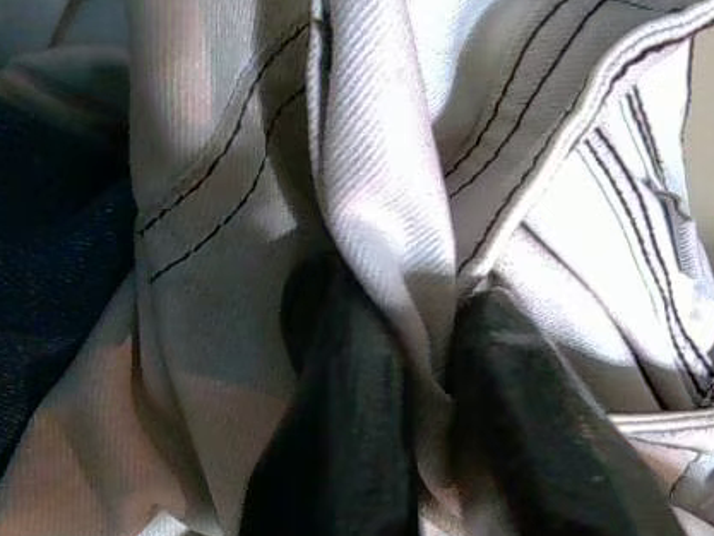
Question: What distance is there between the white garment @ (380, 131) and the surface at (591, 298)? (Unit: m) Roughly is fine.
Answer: 0.05 meters

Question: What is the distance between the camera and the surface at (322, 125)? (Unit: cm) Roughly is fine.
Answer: 8 centimeters

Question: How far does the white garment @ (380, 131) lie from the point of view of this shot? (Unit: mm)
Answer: 76 millimeters

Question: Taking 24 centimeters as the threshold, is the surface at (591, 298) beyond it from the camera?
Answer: Nope

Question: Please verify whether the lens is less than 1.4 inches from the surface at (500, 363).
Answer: Nope

